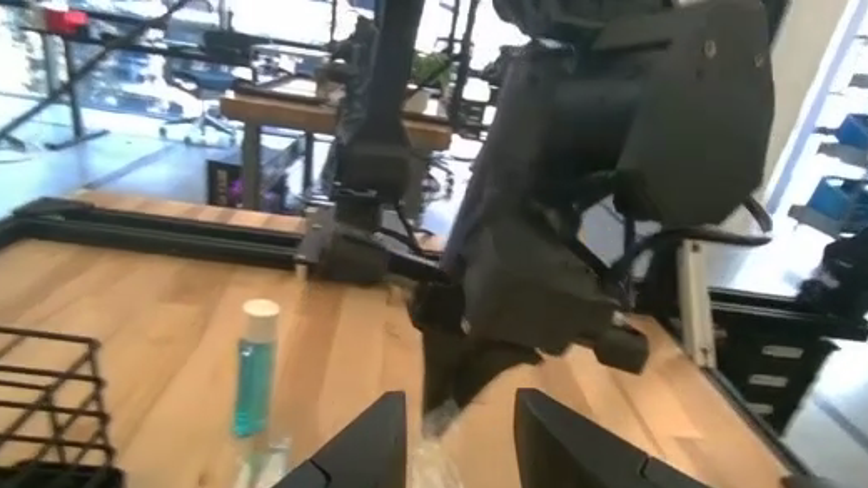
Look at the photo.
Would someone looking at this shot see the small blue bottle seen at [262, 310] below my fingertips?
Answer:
no
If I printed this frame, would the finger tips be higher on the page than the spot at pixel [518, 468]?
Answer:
yes
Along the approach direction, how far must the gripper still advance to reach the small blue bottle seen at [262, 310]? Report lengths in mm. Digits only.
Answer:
220
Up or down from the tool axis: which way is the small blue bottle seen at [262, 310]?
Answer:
down
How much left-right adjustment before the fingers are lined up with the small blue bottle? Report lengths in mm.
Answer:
left: 106
